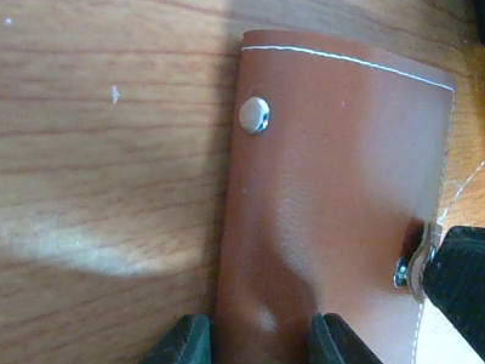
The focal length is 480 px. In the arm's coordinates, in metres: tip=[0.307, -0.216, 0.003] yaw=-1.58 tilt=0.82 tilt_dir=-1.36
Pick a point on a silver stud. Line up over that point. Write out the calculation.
Silver stud: pixel (254, 114)
Going straight down, the gripper lands at: (256, 343)
Error right in the image ≈ 0.000 m
Error up in the image ≈ 0.046 m
Image right, in the arm's axes = (cos(yaw), sin(yaw)) = (cos(-1.58), sin(-1.58)) = (-0.009, -1.000)
Image up, in the arm's axes = (-sin(yaw), cos(yaw)) = (1.000, -0.009)
Move = error right * image right + error up * image up = 0.000 * (-0.009, -1.000) + 0.046 * (1.000, -0.009) = (0.046, 0.000) m
Target = tip + move = (0.307, -0.216) + (0.046, 0.000) = (0.353, -0.216) m
Length of the move = sqrt(0.046^2 + 0.000^2) = 0.046 m
Lined up already (within 0.02 m)? 0.046 >= 0.02, so no
